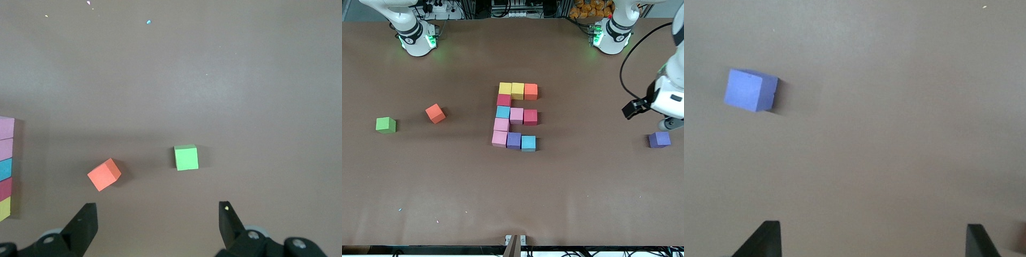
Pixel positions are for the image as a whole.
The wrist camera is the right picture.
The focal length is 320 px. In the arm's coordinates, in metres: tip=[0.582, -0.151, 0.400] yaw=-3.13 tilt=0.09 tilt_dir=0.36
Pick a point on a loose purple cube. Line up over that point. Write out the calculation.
Loose purple cube: pixel (750, 90)
Where the gripper would land: (907, 128)
Gap right in the image ~ -0.258 m
Gap up in the image ~ 0.075 m
Image right, in the arm's axes = (cos(yaw), sin(yaw)) = (cos(-3.13), sin(-3.13)) = (-1.000, -0.012)
Image up, in the arm's axes = (-sin(yaw), cos(yaw)) = (0.012, -1.000)
Move = gap right * image right + gap up * image up = -0.258 * (-1.000, -0.012) + 0.075 * (0.012, -1.000) = (0.259, -0.072) m
Goal = tip + move = (0.582, -0.151) + (0.259, -0.072) = (0.841, -0.223) m
Distance to move = sqrt(0.259**2 + (-0.072)**2) = 0.269 m
Lined up already (within 0.02 m)? 0.269 >= 0.02, so no
